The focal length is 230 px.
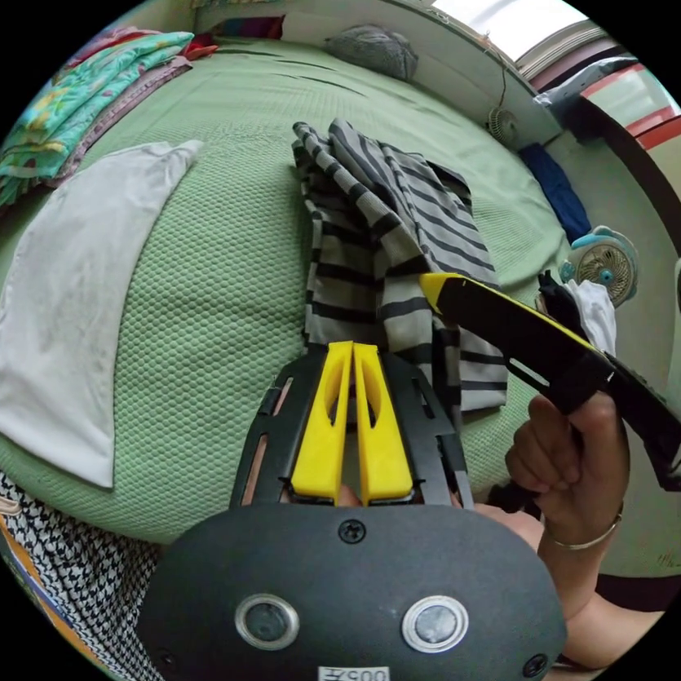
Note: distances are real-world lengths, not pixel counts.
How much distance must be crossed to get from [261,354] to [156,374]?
0.098m

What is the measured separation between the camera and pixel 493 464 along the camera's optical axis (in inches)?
10.17

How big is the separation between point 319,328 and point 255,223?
127 millimetres

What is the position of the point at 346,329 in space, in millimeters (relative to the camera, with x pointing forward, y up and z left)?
(203, 10, -5)

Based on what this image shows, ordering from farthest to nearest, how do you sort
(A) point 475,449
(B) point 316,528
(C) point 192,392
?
(A) point 475,449 > (C) point 192,392 > (B) point 316,528

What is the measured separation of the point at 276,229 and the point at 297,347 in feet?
0.401

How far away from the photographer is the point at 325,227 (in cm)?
18.7

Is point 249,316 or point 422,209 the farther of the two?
point 422,209

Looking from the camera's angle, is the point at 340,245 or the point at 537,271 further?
the point at 537,271

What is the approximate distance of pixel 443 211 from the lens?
0.275m

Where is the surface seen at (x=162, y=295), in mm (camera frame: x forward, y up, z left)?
(168, 43, 159)

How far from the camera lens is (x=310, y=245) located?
0.225 m

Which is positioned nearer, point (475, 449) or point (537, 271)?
point (475, 449)

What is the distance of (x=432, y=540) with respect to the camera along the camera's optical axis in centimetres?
4.0

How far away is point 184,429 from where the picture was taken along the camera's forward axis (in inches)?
6.40

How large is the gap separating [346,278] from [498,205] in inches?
21.06

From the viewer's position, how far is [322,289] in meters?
0.195

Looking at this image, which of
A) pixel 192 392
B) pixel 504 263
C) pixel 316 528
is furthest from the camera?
pixel 504 263

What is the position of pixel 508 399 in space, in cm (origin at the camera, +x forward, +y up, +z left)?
(28.1, -8.5, -25.5)

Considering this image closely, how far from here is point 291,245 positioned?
0.714 feet

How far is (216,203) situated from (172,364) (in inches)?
6.51

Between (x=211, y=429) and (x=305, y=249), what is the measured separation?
190 mm

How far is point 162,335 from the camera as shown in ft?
0.548
